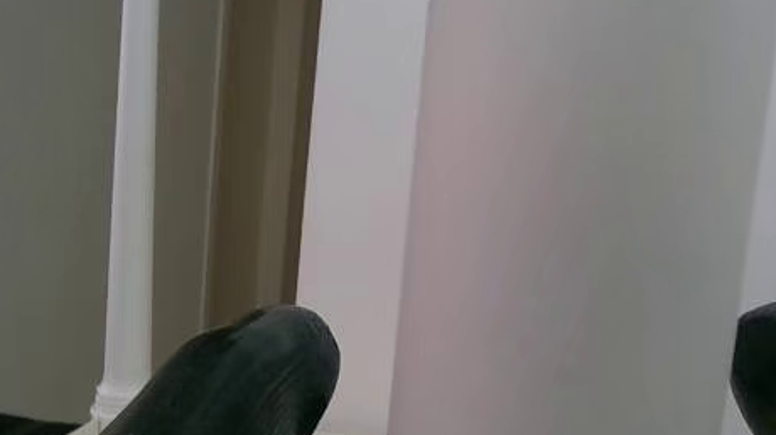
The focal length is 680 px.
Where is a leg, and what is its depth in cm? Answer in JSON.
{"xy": [579, 273], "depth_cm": 7.1}
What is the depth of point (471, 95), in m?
0.071
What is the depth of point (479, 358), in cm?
7.3
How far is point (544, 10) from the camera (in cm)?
6.9
